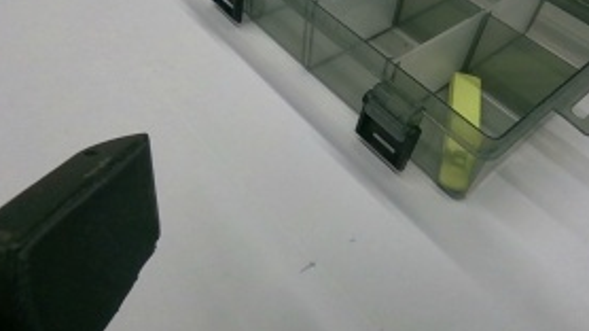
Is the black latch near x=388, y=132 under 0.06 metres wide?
yes
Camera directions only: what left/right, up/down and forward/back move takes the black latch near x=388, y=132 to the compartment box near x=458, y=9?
right 0.037 metres; up 0.057 metres; forward 0.035 metres
